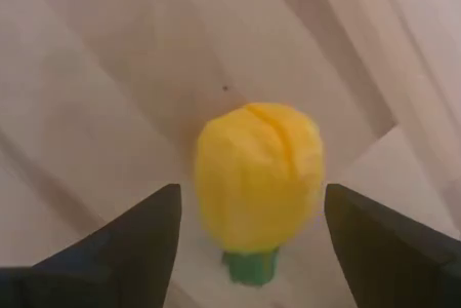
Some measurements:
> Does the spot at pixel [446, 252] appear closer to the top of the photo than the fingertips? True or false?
False.
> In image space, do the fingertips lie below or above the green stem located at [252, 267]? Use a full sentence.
The fingertips appear above the green stem located at [252, 267] in the image.
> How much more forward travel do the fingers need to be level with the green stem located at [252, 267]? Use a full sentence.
Along the tool axis, the green stem located at [252, 267] sits beyond the tool tip by 18 millimeters.
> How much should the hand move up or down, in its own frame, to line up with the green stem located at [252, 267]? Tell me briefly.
The gripper should go 46 millimeters down.
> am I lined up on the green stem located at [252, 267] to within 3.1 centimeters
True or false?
false
